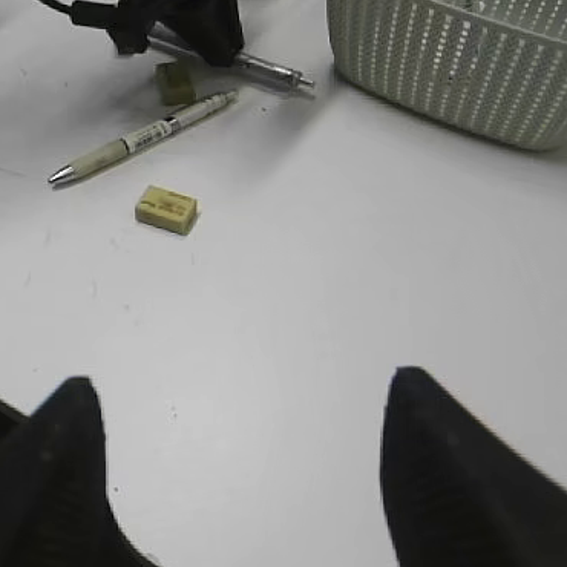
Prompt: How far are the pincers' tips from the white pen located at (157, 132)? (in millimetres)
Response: 388 millimetres.

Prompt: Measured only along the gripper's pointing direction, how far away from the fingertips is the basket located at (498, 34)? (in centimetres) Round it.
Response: 35 centimetres.

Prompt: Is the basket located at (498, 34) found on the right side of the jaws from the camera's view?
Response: Yes.

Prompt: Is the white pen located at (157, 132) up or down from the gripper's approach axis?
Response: Down.

